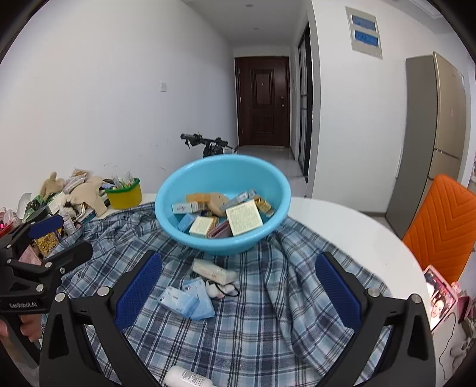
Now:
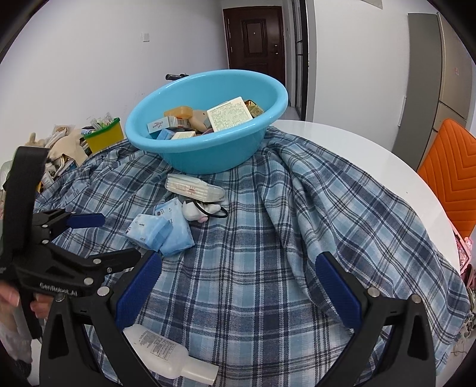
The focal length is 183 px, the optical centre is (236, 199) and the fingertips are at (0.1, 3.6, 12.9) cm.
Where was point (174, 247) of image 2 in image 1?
[201, 316]
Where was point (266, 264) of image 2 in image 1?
[265, 328]
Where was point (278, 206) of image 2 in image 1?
[276, 289]
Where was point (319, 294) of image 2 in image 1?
[299, 348]
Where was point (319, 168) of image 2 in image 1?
[311, 255]
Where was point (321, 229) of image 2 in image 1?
[305, 306]
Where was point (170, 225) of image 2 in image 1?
[198, 300]
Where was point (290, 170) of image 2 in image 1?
[287, 258]
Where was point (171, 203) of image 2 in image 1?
[197, 282]
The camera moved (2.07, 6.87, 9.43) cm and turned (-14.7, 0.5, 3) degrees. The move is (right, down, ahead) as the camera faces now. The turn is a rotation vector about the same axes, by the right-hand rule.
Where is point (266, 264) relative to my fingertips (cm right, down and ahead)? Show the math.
In image 1: (265, 328)
Lens distortion: too large to triangulate
Depth ≈ 20.0 cm
Right of the camera ≈ 3.4 cm
Down from the camera ≈ 7.4 cm
From the fingertips = (right, down, depth) - fingertips = (3.4, 7.4, 20.0) - (0.1, 3.6, 12.9) = (3.3, 3.8, 7.1) cm
Is that point where the fingertips would close? no
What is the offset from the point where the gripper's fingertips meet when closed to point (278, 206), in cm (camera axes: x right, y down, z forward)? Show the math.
In image 1: (276, 289)
Lens distortion: too large to triangulate
Depth ≈ 23.3 cm
Right of the camera = (x - centre x) · depth / focal length = (278 - 236) · 23.3 / 183 = 5.3 cm
Down from the camera = (y - centre y) · depth / focal length = (206 - 199) · 23.3 / 183 = 0.9 cm
From the fingertips = (right, down, depth) - fingertips = (5.3, 0.9, 23.3) - (0.1, 3.6, 12.9) = (5.2, -2.7, 10.4) cm
Is that point where the fingertips would close? no
